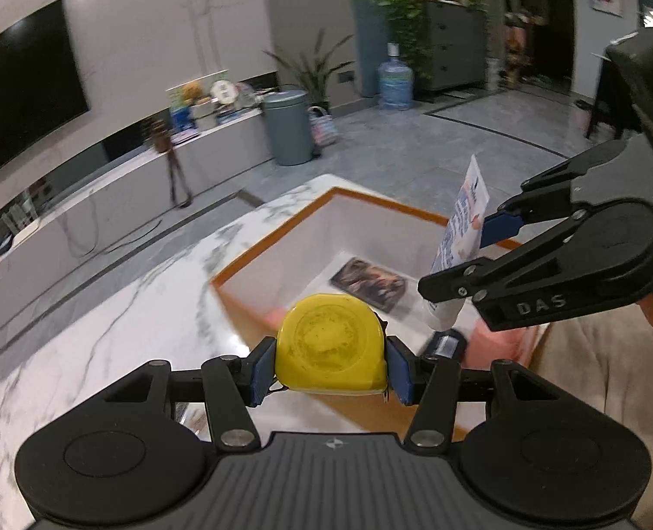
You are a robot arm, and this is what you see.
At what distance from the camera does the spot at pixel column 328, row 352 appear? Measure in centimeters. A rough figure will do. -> 14 cm
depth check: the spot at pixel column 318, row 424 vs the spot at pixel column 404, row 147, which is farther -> the spot at pixel column 404, row 147
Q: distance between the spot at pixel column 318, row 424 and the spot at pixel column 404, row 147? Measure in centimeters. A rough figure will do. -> 176 cm
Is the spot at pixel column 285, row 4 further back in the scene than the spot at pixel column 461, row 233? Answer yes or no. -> yes
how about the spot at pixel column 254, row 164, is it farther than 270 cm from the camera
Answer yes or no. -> no
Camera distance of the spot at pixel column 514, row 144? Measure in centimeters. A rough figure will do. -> 171 cm
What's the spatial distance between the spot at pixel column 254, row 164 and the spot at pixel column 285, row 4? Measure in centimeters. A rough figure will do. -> 114 cm
